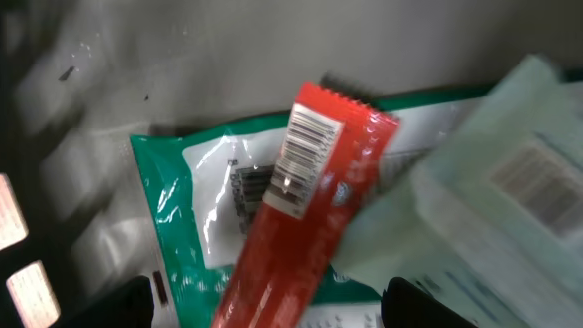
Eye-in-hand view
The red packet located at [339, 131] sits 56 mm from the gripper's fingertips.
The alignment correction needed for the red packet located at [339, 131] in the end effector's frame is 25 mm right and 41 mm up.
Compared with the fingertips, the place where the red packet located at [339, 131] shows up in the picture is higher.
